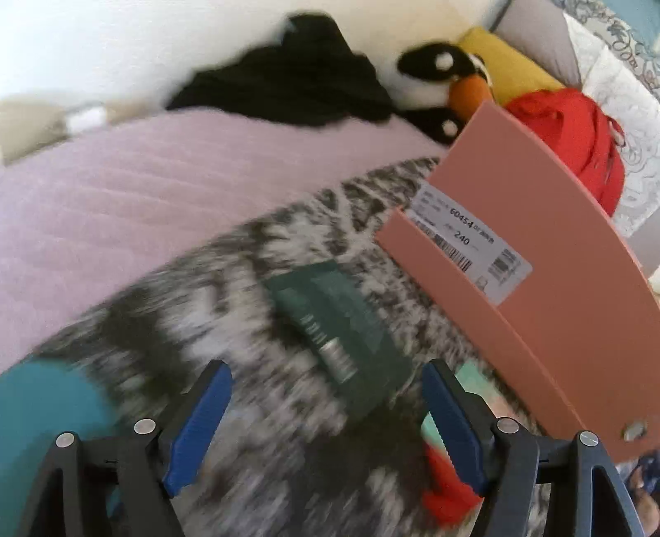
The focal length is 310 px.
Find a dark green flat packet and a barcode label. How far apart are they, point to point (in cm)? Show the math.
Dark green flat packet: pixel (342, 331), depth ≈ 16.7 cm
Barcode label: pixel (470, 244), depth ≈ 18.0 cm
Gap across the image ≈ 9.5 cm
Depth gap = 18.0 - 16.7 = 1.3 cm
Straight-line distance = sqrt(gap across the image^2 + depth gap^2) = sqrt(9.5^2 + 1.3^2) = 9.6 cm
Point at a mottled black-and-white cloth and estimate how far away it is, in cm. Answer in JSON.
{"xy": [231, 273], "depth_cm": 15.8}
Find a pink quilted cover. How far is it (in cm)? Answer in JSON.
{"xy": [124, 186], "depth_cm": 16.8}
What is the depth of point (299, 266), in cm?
18.0
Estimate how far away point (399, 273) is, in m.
0.214
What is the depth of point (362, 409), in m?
0.147
